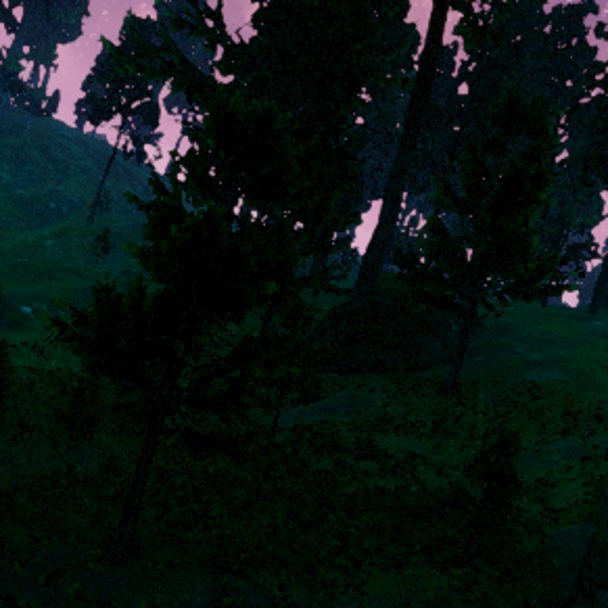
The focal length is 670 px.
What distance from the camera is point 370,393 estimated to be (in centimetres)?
3444

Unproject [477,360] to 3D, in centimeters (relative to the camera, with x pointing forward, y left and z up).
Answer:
(4343, -1100, -378)

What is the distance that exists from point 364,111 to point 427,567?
6084 cm

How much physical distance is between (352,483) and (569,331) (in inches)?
1218

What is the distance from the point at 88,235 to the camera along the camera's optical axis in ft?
248

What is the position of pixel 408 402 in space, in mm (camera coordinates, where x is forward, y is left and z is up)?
(33581, -5134, -5035)

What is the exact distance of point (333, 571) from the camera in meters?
16.2

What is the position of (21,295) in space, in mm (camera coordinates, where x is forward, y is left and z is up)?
(45919, 19867, 446)

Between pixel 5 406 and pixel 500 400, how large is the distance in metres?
24.8

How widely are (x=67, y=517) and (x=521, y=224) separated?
2402 cm

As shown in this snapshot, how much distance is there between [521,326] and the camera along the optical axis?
4920 centimetres

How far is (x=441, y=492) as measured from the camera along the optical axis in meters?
22.9

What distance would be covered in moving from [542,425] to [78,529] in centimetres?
2378

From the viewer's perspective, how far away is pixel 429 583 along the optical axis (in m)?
15.9

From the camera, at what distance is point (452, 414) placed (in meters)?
32.9

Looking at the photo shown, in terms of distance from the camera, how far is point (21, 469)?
25.2m

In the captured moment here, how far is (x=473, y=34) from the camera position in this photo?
4106cm
